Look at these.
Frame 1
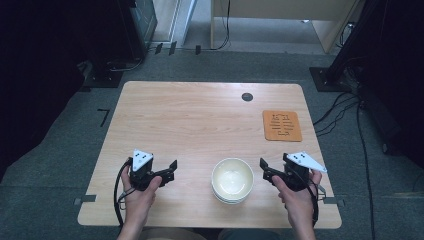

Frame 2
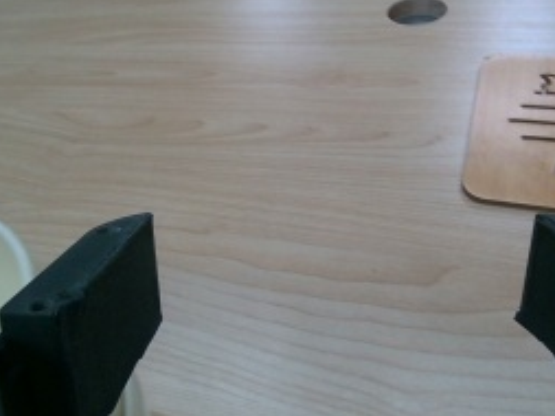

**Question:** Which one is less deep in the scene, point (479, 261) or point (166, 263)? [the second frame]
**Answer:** It looks like point (479, 261) is nearer.

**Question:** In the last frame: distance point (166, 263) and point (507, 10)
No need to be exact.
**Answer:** My estimate is 328 millimetres.

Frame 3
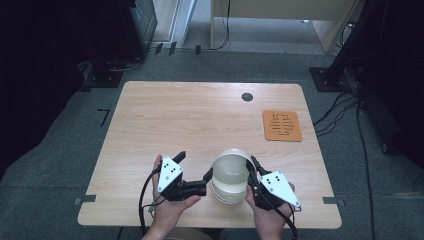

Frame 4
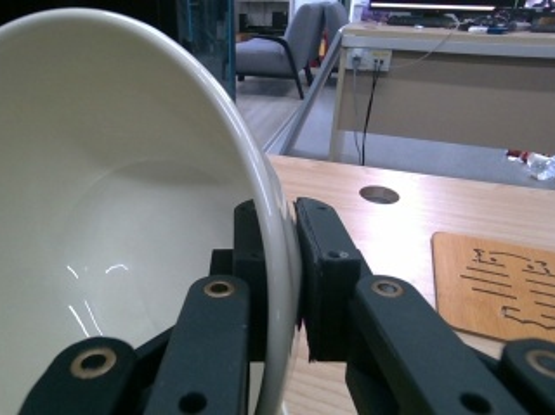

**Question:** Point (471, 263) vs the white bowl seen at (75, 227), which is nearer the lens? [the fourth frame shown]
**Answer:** The white bowl seen at (75, 227) sits closer.

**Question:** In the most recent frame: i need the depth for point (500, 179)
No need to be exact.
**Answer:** It's roughly 2090 millimetres from the lens.

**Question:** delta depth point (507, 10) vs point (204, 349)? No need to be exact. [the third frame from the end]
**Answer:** About 143 millimetres further away.

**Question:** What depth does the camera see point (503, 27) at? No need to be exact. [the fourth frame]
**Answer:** About 1490 millimetres.

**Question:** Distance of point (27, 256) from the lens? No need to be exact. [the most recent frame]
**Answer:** Close to 161 millimetres.

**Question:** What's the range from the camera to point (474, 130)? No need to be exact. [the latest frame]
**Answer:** About 1557 millimetres from the camera.

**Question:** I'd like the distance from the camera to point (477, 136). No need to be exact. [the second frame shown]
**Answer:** 279 millimetres, roughly.

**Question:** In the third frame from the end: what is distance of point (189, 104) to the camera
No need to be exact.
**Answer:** Estimated at 370 millimetres.

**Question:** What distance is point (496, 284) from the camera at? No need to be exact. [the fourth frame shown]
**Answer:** The camera is 346 millimetres from point (496, 284).

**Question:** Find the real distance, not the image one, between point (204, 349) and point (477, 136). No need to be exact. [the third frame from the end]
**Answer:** About 195 millimetres, straight-line.

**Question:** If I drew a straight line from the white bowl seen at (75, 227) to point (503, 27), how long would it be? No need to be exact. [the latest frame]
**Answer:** ~1772 millimetres

